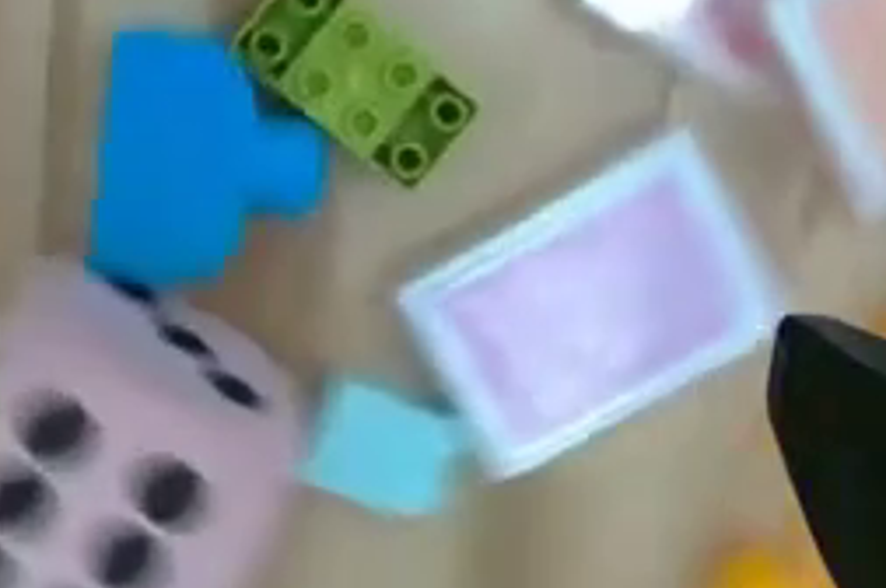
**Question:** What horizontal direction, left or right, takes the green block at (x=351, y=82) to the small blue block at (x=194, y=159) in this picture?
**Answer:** left

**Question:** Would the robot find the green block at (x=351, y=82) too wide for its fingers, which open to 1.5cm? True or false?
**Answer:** True.

